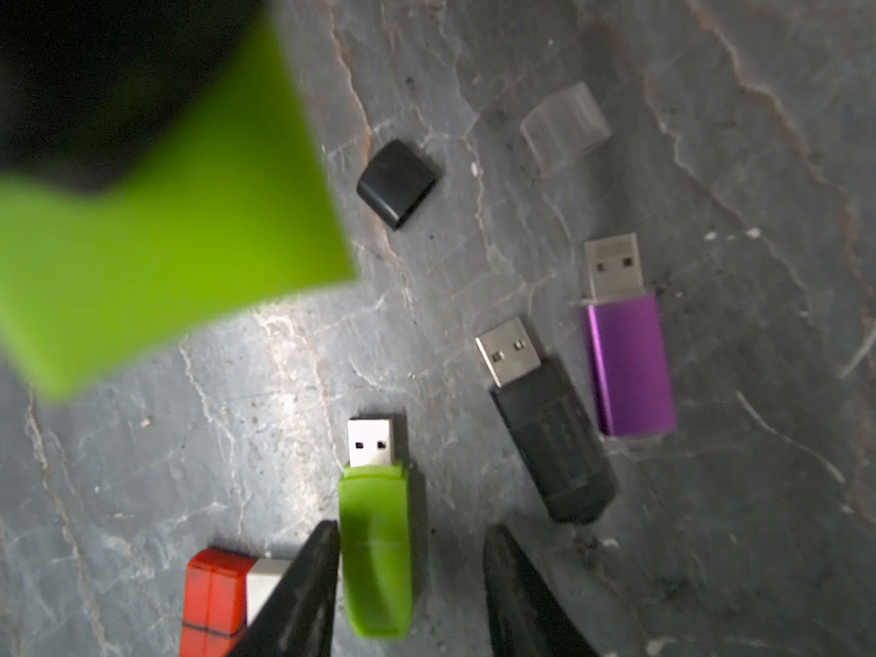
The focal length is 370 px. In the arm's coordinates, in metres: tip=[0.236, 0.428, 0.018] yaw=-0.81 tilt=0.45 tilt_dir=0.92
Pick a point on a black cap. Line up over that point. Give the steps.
Black cap: at (398, 182)
Spot straight below the gripper: (418, 539)
Gap right in the picture: about -0.006 m
Gap up in the picture: about 0.085 m
Picture right, in the arm's axes = (cos(yaw), sin(yaw)) = (cos(-0.81), sin(-0.81)) = (0.689, -0.724)
Picture up, in the arm's axes = (-sin(yaw), cos(yaw)) = (0.724, 0.689)
Move = gap right * picture right + gap up * picture up = -0.006 * (0.689, -0.724) + 0.085 * (0.724, 0.689) = (0.057, 0.063) m
Target = tip + move = (0.236, 0.428) + (0.057, 0.063) = (0.293, 0.491) m
Length of the move = sqrt(0.057^2 + 0.063^2) = 0.085 m
Lined up before the move (within 0.02 m)? 0.085 >= 0.02, so no
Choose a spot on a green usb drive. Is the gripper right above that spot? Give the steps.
Green usb drive: at (376, 541)
Spot straight below the gripper: (418, 539)
Gap right in the picture: about -0.011 m
Gap up in the picture: about 0.000 m
Picture right, in the arm's axes = (cos(yaw), sin(yaw)) = (cos(-0.81), sin(-0.81)) = (0.689, -0.724)
Picture up, in the arm's axes = (-sin(yaw), cos(yaw)) = (0.724, 0.689)
Move = gap right * picture right + gap up * picture up = -0.011 * (0.689, -0.724) + 0.000 * (0.724, 0.689) = (-0.008, 0.008) m
Target = tip + move = (0.236, 0.428) + (-0.008, 0.008) = (0.228, 0.436) m
Length of the move = sqrt((-0.008)^2 + 0.008^2) = 0.011 m
Lined up (within 0.02 m)? 0.011 < 0.02, so yes
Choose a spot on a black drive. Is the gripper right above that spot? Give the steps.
Black drive: at (546, 421)
Spot straight below the gripper: (418, 539)
Gap right in the picture: about 0.032 m
Gap up in the picture: about 0.029 m
Picture right, in the arm's axes = (cos(yaw), sin(yaw)) = (cos(-0.81), sin(-0.81)) = (0.689, -0.724)
Picture up, in the arm's axes = (-sin(yaw), cos(yaw)) = (0.724, 0.689)
Move = gap right * picture right + gap up * picture up = 0.032 * (0.689, -0.724) + 0.029 * (0.724, 0.689) = (0.043, -0.003) m
Target = tip + move = (0.236, 0.428) + (0.043, -0.003) = (0.279, 0.425) m
Length of the move = sqrt(0.043^2 + (-0.003)^2) = 0.043 m
Lined up (within 0.02 m)? 0.043 >= 0.02, so no
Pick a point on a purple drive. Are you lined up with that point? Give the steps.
Purple drive: at (629, 364)
Spot straight below the gripper: (418, 539)
Gap right in the picture: about 0.051 m
Gap up in the picture: about 0.043 m
Picture right, in the arm's axes = (cos(yaw), sin(yaw)) = (cos(-0.81), sin(-0.81)) = (0.689, -0.724)
Picture up, in the arm's axes = (-sin(yaw), cos(yaw)) = (0.724, 0.689)
Move = gap right * picture right + gap up * picture up = 0.051 * (0.689, -0.724) + 0.043 * (0.724, 0.689) = (0.066, -0.007) m
Target = tip + move = (0.236, 0.428) + (0.066, -0.007) = (0.302, 0.421) m
Length of the move = sqrt(0.066^2 + (-0.007)^2) = 0.066 m
Lined up (within 0.02 m)? 0.066 >= 0.02, so no
